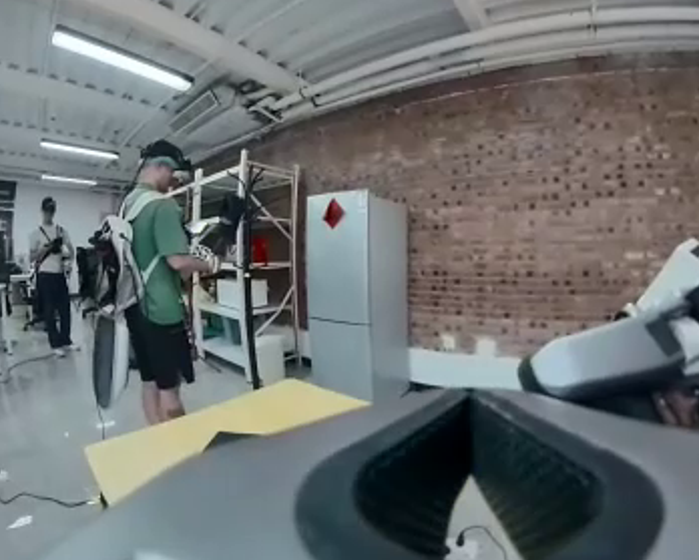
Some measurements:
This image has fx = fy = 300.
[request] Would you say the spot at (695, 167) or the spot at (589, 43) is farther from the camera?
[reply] The spot at (589, 43).
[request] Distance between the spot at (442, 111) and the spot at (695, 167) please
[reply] Approx. 6.2 feet.
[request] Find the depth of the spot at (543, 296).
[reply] Approx. 5.6 feet.
